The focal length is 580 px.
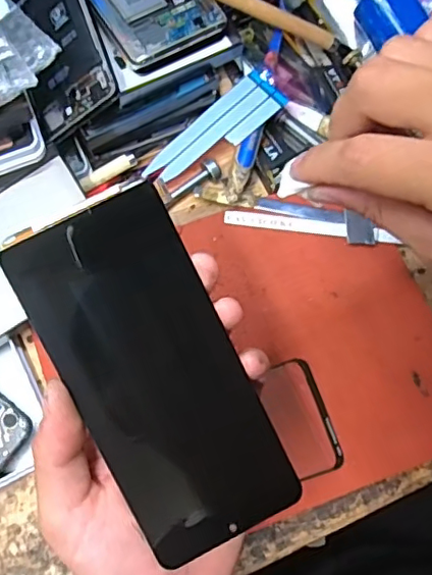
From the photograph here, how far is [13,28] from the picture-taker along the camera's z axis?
1.129ft

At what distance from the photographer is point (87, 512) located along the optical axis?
0.242 metres

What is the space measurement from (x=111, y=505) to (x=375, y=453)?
0.190 metres

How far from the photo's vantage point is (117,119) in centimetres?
39.4

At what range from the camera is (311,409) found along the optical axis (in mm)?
373

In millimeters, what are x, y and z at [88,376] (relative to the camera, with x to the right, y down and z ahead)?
(-54, 38, 242)

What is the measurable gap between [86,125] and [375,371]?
0.252 meters

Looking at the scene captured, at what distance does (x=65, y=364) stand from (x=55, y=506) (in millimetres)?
59

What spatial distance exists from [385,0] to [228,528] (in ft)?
1.129

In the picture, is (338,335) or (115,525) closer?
(115,525)

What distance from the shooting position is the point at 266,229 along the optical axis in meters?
0.411

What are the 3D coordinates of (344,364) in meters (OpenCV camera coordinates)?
(0.083, 0.050, 0.384)

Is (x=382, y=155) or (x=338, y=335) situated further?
(x=338, y=335)

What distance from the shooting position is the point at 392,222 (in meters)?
0.264

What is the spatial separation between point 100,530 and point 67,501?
1.9 centimetres

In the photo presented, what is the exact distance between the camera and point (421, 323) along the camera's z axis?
389 mm

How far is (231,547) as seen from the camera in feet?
0.904

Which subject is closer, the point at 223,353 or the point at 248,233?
the point at 223,353

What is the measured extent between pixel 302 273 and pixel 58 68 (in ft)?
0.697

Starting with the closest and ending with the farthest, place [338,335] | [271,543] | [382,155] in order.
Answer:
[382,155], [271,543], [338,335]

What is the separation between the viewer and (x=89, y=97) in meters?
0.371

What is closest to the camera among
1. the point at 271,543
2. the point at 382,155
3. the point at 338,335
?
the point at 382,155

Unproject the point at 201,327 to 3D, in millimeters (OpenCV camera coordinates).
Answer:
(-7, 17, 250)
